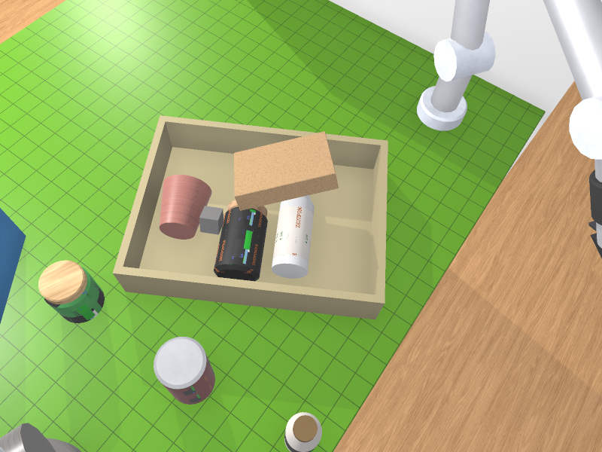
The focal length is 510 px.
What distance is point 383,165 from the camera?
0.86 meters

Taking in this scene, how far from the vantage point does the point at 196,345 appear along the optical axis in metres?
0.65

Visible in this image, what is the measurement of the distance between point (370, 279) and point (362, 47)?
547mm

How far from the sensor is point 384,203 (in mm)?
823

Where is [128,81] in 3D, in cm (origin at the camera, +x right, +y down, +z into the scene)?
(-34.6, -28.9, 101.8)

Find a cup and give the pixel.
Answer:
(182, 206)

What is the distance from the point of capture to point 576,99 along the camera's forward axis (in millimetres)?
2113

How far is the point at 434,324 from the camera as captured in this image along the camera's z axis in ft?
5.30

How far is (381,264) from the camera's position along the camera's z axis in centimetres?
77.1

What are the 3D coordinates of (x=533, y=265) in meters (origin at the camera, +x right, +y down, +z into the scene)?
(0.795, 0.135, 1.735)

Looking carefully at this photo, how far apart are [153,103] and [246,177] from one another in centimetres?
32.1

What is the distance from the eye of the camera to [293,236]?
803 millimetres

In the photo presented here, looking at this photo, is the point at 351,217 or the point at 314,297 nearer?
the point at 314,297

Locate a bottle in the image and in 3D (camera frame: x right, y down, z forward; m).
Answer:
(293, 238), at (-0.011, 0.020, 0.801)

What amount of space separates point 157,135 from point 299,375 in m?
0.46

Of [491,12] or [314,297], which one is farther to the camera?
[491,12]

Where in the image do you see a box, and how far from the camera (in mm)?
[284,171], 796 mm

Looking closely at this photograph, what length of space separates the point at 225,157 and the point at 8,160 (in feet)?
1.27

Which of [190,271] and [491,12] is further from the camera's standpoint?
[491,12]

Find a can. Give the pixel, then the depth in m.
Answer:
(184, 370), 0.636 m

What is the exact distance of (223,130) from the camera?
2.910ft
